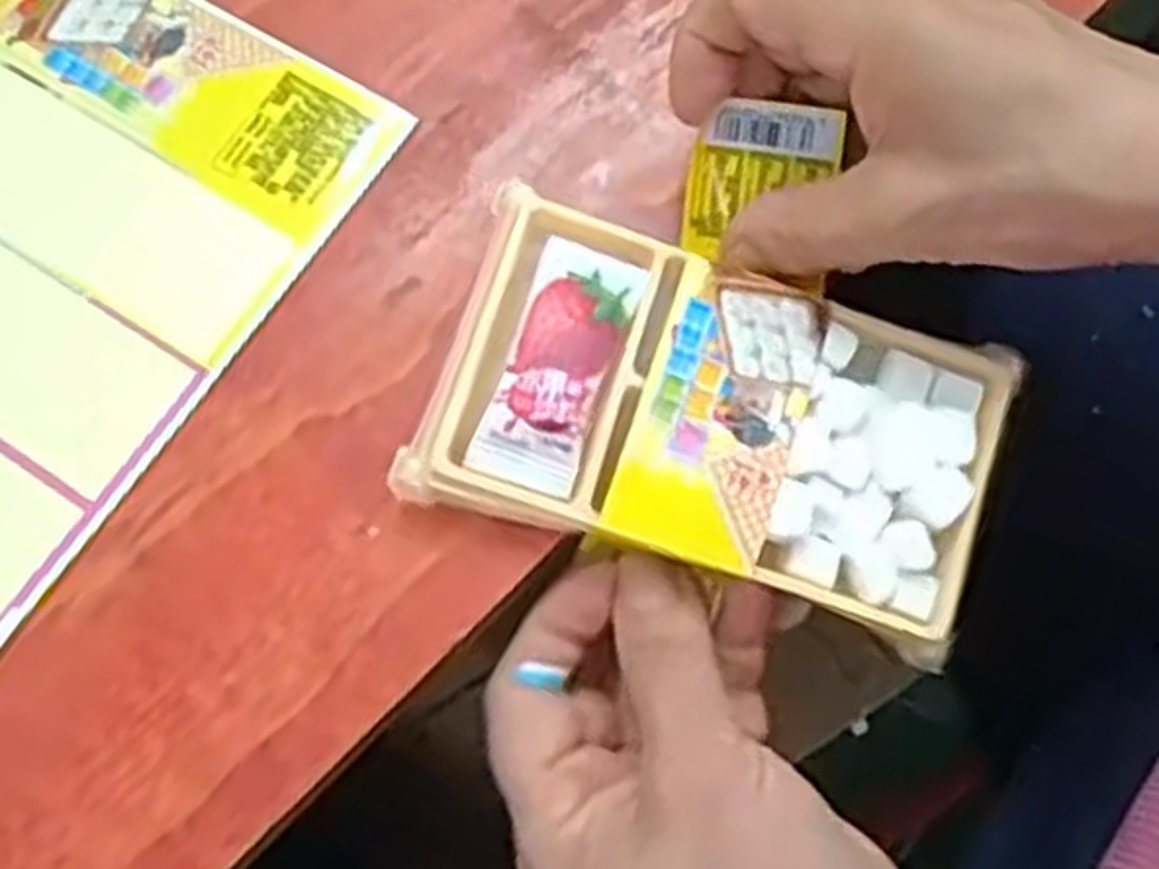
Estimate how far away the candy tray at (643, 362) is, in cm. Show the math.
Opposite edges: (452, 337), (979, 515)
Real size ≈ 13.2 cm
Apparent size = √((979 - 452)² + (515 - 337)²) = 556 px
Focal length ≈ 1280 px
Depth = focal length · real size / apparent size = 1280 · 13.2 / 556 = 30.4 cm
